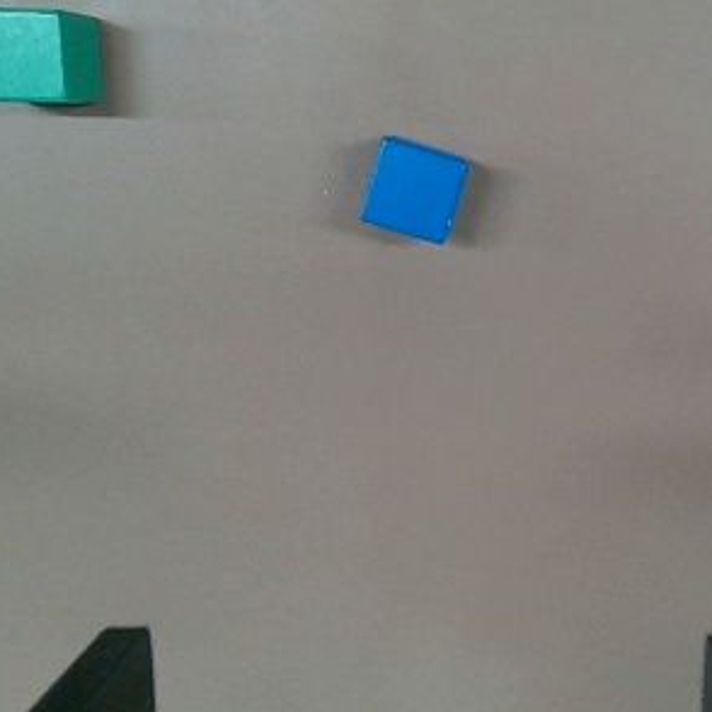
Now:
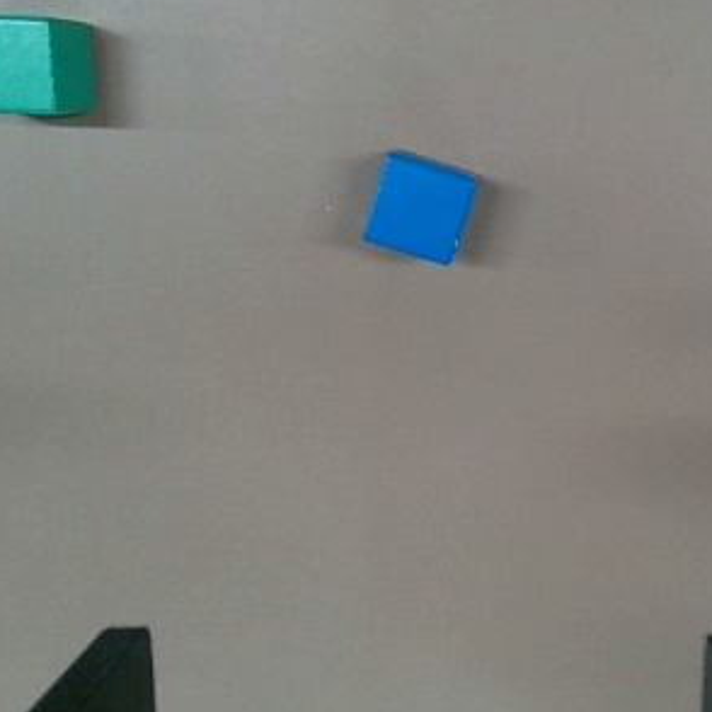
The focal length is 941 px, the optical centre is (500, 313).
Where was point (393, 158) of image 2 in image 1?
[388, 142]
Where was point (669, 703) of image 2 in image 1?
[662, 675]
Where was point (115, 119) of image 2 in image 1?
[121, 108]
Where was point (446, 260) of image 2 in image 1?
[440, 240]
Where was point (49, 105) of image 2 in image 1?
[59, 94]
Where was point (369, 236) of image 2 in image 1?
[366, 217]
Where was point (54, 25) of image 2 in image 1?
[64, 18]
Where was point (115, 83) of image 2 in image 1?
[121, 73]
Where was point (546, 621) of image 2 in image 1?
[540, 594]
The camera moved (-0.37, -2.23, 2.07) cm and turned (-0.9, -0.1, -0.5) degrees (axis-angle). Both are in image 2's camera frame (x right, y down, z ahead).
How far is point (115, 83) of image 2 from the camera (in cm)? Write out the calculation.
Match in image 1: (121, 73)
Lens distortion: small
Corrected for the turn = (121, 73) rotated by (0.9, 0.1, 0.5) degrees = (124, 54)
Disparity in y = 54 - 83 = -29 px
Pixels from centre = 54 - 313 = -259 px
Depth = (focal length × move down - pixels from centre × move ahead) / disparity = (941 × (-2.23) - (-259) × 2.07) / (-29) = (-2098.43 - (-536.13)) / (-29) = -1562.3 / (-29) = 53.9 cm
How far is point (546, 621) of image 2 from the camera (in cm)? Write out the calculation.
Match in image 1: (540, 594)
Lens distortion: small
Corrected for the turn = (540, 594) rotated by (0.9, 0.1, 0.5) degrees = (539, 578)
Disparity in y = 578 - 621 = -43 px
Pixels from centre = 578 - 313 = 265 px
Depth = (focal length × move down - pixels from centre × move ahead) / disparity = (941 × (-2.23) - 265 × 2.07) / (-43) = (-2098.43 - 548.55) / (-43) = -2646.98 / (-43) = 61.6 cm
